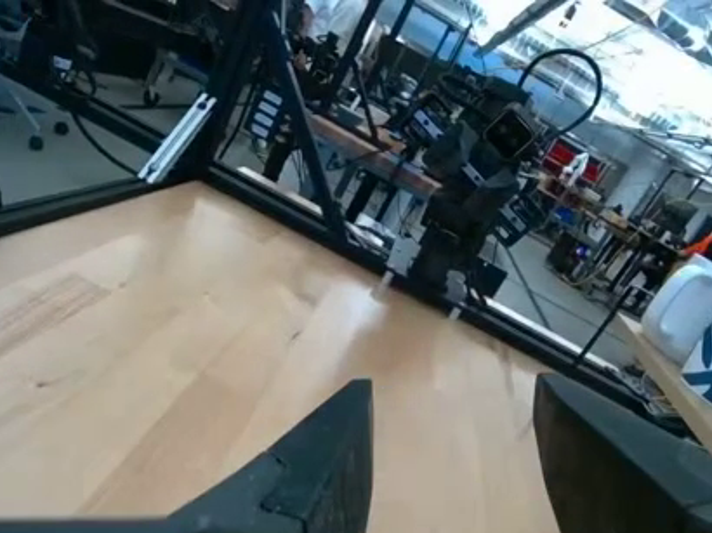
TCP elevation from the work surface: 188 millimetres
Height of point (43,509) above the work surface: 0 millimetres
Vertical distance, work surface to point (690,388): 155 millimetres
